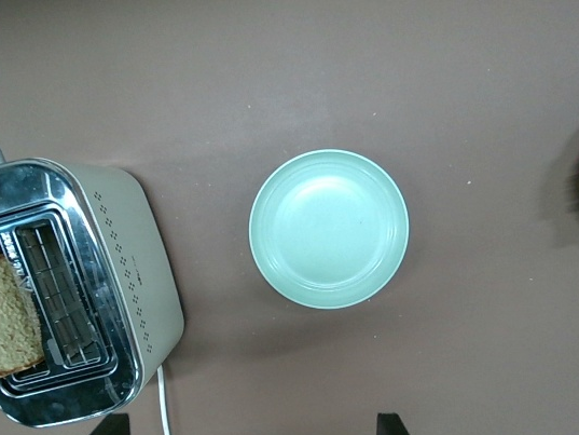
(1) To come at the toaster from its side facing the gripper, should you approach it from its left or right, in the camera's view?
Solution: right
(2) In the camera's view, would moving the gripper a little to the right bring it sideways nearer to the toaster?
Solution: no
